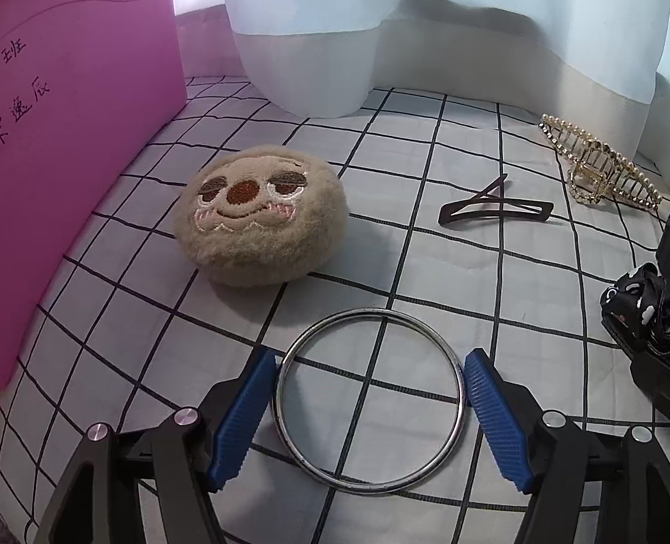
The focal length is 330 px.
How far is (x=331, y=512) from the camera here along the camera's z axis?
0.304 feet

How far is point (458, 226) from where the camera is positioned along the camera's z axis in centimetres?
15.9

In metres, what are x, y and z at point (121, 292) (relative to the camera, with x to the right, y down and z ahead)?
(-0.117, 0.011, 0.151)

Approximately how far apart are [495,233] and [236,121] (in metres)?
0.205

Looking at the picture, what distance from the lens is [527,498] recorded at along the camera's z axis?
0.085m

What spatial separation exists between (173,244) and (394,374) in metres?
0.133

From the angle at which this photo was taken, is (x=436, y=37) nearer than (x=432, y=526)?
No

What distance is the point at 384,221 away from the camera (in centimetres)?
16.3

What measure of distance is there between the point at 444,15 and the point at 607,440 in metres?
0.294

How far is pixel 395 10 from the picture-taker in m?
0.201

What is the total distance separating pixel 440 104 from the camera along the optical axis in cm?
23.4

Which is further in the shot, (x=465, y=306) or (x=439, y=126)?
(x=439, y=126)

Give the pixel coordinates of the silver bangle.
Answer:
[369, 399]

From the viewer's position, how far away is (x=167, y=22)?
0.604ft

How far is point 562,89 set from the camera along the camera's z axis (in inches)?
7.07

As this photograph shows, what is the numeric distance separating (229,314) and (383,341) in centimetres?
6.8

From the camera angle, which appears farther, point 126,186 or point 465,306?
point 126,186

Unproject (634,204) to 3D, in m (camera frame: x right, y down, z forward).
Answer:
(0.215, -0.050, 0.159)
